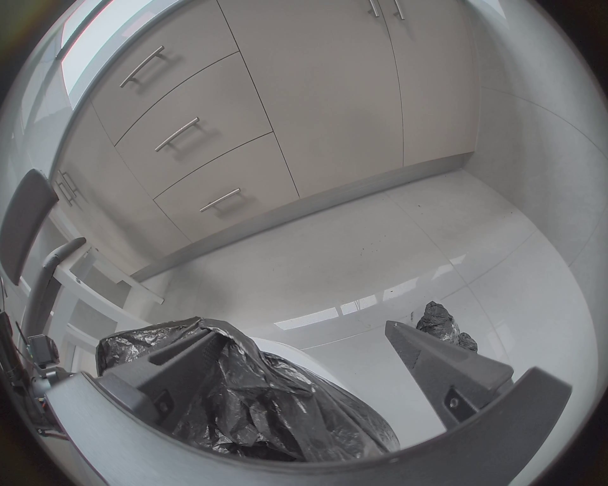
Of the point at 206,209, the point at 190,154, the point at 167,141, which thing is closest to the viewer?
the point at 167,141

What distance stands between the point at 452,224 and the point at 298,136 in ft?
1.742

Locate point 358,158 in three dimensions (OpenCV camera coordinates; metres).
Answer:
(0.166, -0.256, 0.450)

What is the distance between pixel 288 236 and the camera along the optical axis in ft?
1.950

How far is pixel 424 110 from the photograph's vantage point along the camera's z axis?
1.129 ft

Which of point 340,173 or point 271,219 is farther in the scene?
point 271,219

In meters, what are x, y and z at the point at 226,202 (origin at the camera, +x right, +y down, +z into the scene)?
(-0.246, -0.131, 0.484)

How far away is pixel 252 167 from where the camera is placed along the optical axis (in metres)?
0.427

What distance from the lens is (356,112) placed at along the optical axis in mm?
354

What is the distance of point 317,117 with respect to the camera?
1.174 ft

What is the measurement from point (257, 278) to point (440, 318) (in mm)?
479

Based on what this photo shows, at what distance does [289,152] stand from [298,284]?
365 mm

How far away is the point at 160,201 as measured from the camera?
42.6 centimetres

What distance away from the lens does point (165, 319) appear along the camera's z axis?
0.508 meters

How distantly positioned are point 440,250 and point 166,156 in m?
0.806

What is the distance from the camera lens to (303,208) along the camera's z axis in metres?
0.618

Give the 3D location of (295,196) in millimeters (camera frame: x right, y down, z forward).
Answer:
(-26, -150, 512)

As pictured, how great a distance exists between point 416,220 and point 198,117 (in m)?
0.686

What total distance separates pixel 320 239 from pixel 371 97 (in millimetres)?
443

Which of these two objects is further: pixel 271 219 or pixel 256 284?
pixel 271 219

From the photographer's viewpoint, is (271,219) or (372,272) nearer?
(372,272)

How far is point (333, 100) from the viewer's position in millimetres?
329

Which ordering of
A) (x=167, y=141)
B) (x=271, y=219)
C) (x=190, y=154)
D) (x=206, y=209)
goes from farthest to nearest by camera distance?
1. (x=271, y=219)
2. (x=206, y=209)
3. (x=190, y=154)
4. (x=167, y=141)
